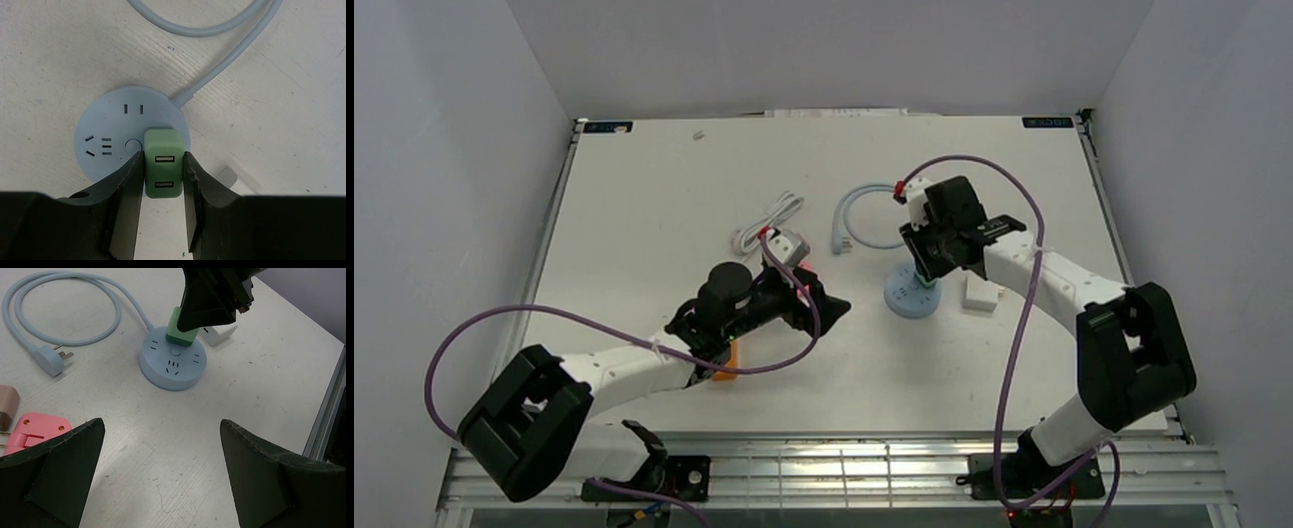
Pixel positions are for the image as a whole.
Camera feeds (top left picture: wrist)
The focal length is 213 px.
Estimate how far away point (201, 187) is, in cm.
8.4
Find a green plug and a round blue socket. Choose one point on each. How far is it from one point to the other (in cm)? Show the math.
Green plug: pixel (163, 168), depth ≈ 13.6 cm
Round blue socket: pixel (108, 141), depth ≈ 18.1 cm
Gap in the image plane ≈ 5.2 cm
Depth gap = 18.1 - 13.6 = 4.5 cm
Straight-line distance = √(gap in the image plane² + depth gap²) = √(5.2² + 4.5²) = 6.9 cm
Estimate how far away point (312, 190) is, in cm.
24.8
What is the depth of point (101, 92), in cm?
19.6
